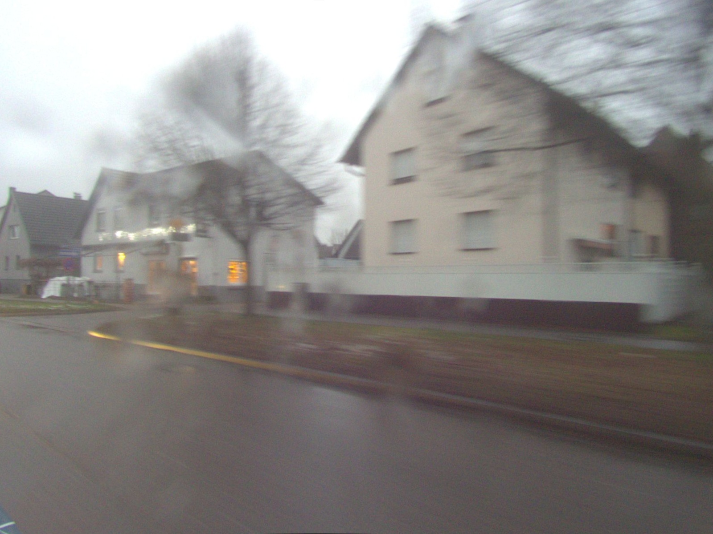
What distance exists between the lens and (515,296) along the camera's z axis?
43.3 feet

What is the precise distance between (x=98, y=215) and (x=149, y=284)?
25.6 feet

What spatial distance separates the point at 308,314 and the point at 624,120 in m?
8.22

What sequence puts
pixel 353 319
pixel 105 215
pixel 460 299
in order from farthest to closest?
pixel 105 215, pixel 460 299, pixel 353 319

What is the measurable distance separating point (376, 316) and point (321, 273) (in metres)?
6.05

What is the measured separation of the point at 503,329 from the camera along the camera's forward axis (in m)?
9.00

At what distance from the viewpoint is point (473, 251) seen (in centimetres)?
1587

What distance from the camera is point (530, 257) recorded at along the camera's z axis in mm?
13005

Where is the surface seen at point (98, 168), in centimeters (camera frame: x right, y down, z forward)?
(-1790, -665, 2958)

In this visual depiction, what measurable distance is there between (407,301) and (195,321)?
7.28 meters

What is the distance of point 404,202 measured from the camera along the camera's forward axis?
1789cm

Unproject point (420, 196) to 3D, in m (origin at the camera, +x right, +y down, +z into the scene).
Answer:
(2.44, -2.63, 17.38)

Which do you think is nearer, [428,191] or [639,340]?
[639,340]

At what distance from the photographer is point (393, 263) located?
609 inches

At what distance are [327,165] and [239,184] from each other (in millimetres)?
2766

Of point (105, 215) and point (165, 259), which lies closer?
point (165, 259)

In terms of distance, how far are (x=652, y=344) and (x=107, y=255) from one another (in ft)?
103

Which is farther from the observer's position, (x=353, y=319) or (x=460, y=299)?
(x=460, y=299)

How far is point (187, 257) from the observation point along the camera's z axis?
2541 centimetres

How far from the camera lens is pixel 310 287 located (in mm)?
17498

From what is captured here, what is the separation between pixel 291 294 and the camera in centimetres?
1806

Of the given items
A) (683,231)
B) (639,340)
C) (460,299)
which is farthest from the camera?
(683,231)

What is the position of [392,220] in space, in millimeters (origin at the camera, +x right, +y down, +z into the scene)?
(1458, -1867, 18490)
